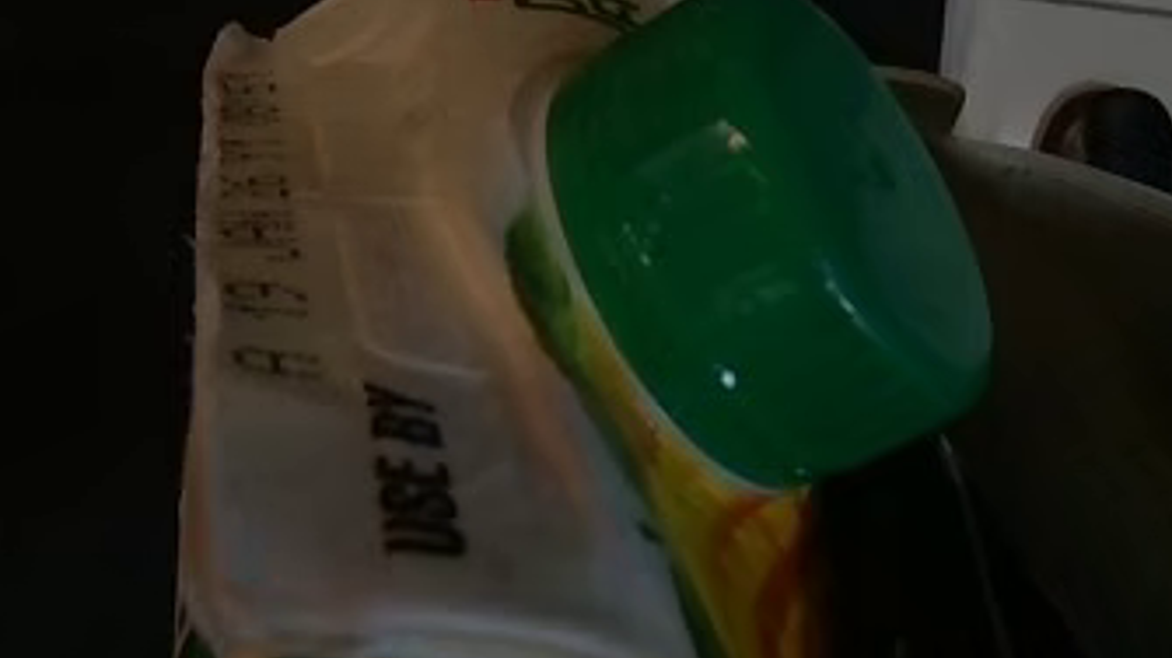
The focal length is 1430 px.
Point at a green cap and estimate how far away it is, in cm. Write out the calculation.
Position in the image: (760, 222)
Edges: (655, 18), (874, 456)
Apparent size = sqrt((874 - 655)^2 + (456 - 18)^2) = 490 px
Real size: about 2.5 cm
Distance from the camera = focal length * real size / apparent size = 1430 * 2.5 / 490 = 7.3 cm
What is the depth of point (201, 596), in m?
0.064
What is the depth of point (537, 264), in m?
0.074
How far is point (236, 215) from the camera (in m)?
0.078
